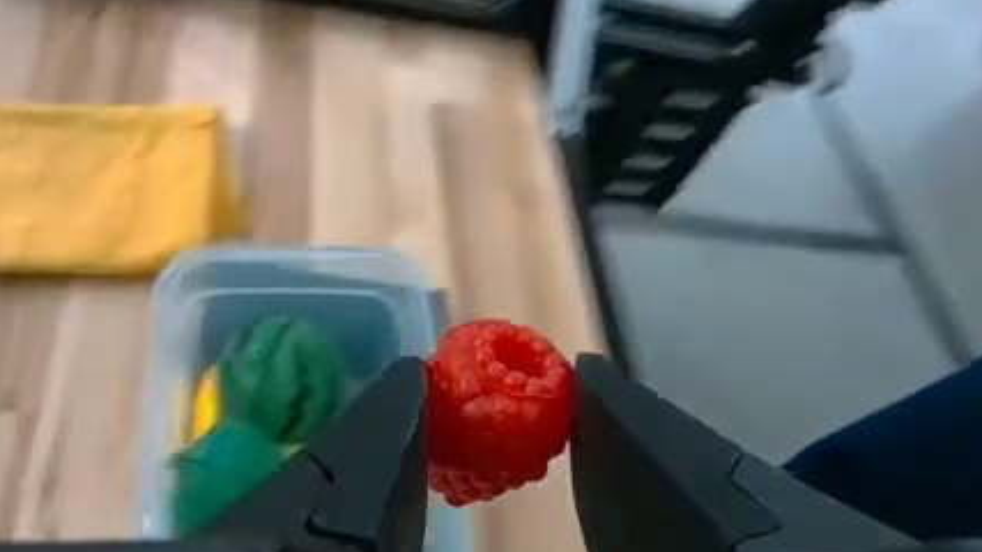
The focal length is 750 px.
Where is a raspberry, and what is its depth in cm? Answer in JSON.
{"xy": [500, 410], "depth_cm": 9.6}
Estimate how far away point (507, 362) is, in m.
0.10
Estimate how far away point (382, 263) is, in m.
0.36
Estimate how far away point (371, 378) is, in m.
0.41
